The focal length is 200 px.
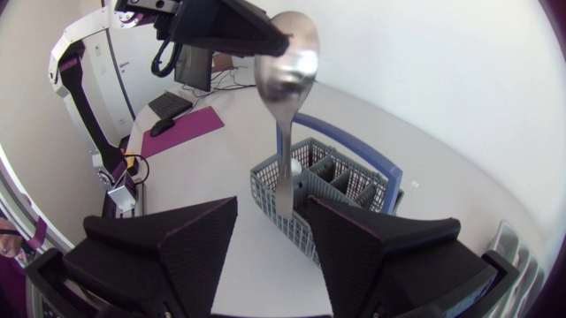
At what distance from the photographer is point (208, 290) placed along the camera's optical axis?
0.075 metres

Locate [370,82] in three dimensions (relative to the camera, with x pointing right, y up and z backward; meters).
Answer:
(0.394, 0.275, -0.737)

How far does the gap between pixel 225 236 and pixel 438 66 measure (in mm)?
711

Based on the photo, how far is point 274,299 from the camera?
25.8 centimetres

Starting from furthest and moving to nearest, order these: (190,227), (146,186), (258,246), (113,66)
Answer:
(113,66) → (146,186) → (258,246) → (190,227)

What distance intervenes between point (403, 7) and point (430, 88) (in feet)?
0.954

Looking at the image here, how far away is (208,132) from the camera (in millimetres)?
707

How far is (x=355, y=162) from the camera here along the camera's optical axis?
0.329 meters

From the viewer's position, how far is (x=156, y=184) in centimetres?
50.9

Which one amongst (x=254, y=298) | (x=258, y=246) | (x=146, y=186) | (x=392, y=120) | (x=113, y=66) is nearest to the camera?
(x=254, y=298)

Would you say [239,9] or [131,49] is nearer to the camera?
[239,9]

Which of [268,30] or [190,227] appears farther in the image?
[268,30]

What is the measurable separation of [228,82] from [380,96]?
0.883 meters

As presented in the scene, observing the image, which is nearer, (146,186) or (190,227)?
(190,227)

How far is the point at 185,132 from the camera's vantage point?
728 mm

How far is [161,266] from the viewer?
44mm

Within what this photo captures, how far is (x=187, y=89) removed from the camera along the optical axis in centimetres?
122.0

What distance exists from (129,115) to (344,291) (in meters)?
3.030

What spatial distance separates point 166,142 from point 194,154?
17.6 cm

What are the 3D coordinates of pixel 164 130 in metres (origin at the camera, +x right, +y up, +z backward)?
(-0.464, 0.079, -0.759)

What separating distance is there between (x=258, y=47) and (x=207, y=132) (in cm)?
65.3

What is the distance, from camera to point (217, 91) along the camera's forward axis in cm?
108.5

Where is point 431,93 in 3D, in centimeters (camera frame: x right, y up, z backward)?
(52.3, 18.7, -50.6)
